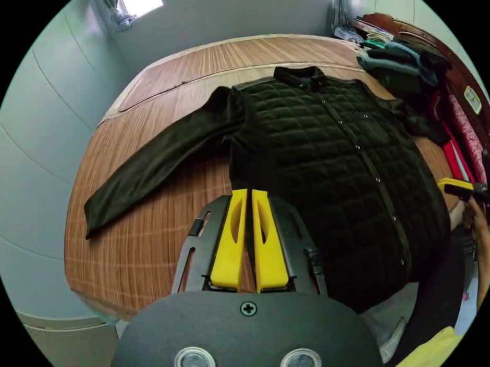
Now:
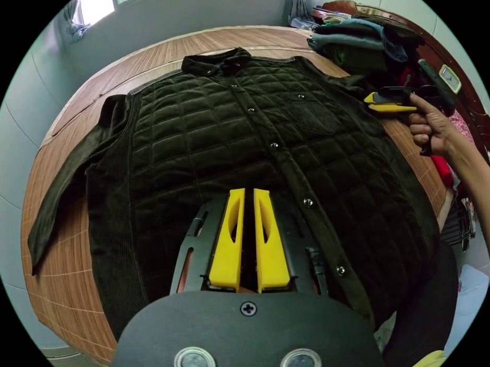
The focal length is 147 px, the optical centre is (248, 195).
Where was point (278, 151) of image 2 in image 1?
[361, 151]
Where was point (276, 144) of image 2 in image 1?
[358, 147]
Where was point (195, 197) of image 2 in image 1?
[323, 169]
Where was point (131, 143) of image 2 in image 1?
[261, 128]
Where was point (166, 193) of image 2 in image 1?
[304, 165]
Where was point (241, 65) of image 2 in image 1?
[322, 83]
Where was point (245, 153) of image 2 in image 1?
[344, 149]
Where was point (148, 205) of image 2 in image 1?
[293, 170]
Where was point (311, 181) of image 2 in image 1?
[377, 170]
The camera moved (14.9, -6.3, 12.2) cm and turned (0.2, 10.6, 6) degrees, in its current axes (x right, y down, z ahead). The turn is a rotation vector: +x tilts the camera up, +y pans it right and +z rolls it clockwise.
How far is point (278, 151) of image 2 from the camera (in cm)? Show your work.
Same point in image 1: (361, 151)
Lens distortion: too large to triangulate
Estimated depth ≈ 18.7 cm
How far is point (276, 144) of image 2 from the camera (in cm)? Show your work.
Same point in image 1: (358, 147)
Lens distortion: too large to triangulate
Estimated depth ≈ 19.2 cm
